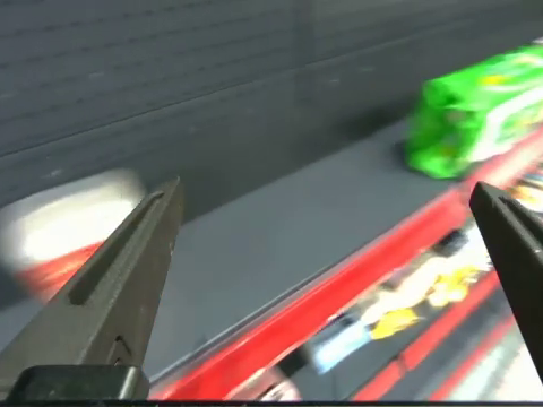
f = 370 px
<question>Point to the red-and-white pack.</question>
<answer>(66, 232)</answer>
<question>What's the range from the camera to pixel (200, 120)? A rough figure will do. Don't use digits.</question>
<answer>Fifty-six centimetres.</answer>
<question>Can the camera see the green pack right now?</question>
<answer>Yep.</answer>
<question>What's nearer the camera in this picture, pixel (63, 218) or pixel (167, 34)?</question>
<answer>Pixel (63, 218).</answer>
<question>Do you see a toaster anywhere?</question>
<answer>Nope.</answer>
